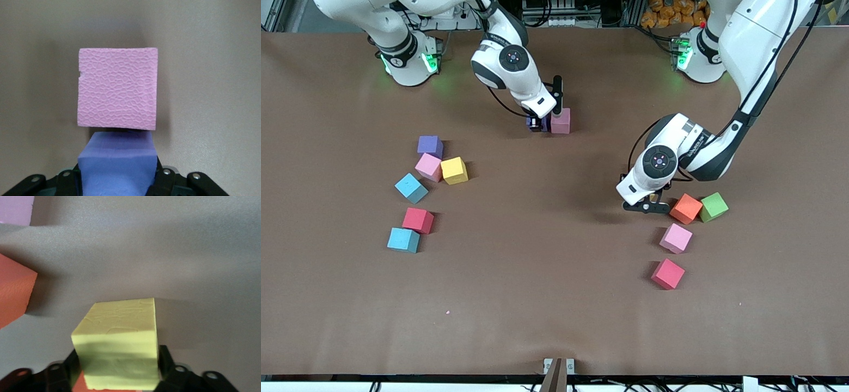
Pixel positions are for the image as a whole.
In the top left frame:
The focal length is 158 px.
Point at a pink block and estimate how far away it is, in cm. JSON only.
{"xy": [118, 87], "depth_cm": 11.8}
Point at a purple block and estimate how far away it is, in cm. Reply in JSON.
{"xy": [118, 165], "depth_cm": 11.8}
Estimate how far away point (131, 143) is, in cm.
13.9
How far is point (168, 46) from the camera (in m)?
0.17
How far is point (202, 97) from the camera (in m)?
0.17
